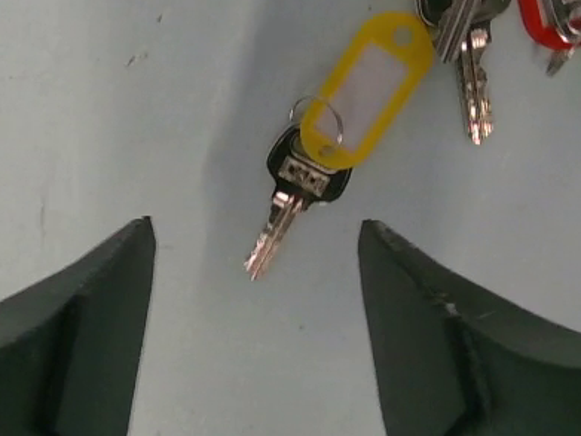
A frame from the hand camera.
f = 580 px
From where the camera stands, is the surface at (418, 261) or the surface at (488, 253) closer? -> surface at (418, 261)
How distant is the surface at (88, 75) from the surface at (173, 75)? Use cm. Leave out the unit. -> 2.9
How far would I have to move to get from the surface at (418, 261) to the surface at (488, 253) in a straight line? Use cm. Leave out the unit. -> 7.2
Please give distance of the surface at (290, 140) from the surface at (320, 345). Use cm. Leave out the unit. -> 6.9
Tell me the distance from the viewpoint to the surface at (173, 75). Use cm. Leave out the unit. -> 17.5
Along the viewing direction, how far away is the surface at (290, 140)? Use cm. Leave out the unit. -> 17.5
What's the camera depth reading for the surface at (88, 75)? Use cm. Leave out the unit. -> 18.0
